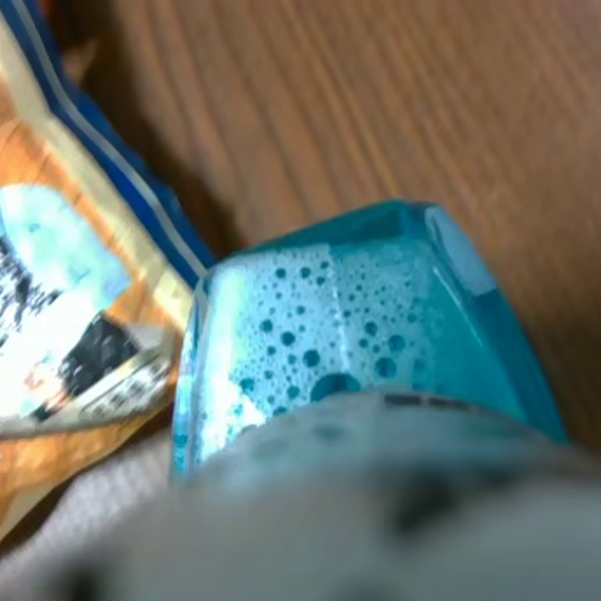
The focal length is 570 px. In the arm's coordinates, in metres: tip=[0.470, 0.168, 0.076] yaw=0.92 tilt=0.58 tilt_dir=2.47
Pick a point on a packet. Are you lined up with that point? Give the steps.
Packet: at (18, 255)
Going straight down, the gripper lands at: (375, 464)
Error right in the image: about -0.091 m
Error up in the image: about 0.055 m
Image right, in the arm's axes = (cos(yaw), sin(yaw)) = (cos(0.92), sin(0.92)) = (0.606, 0.796)
Image up, in the arm's axes = (-sin(yaw), cos(yaw)) = (-0.796, 0.606)
Move = error right * image right + error up * image up = -0.091 * (0.606, 0.796) + 0.055 * (-0.796, 0.606) = (-0.099, -0.039) m
Target = tip + move = (0.470, 0.168) + (-0.099, -0.039) = (0.371, 0.129) m
Distance to move = sqrt((-0.099)^2 + (-0.039)^2) = 0.106 m
Lined up (within 0.02 m)? 0.106 >= 0.02, so no
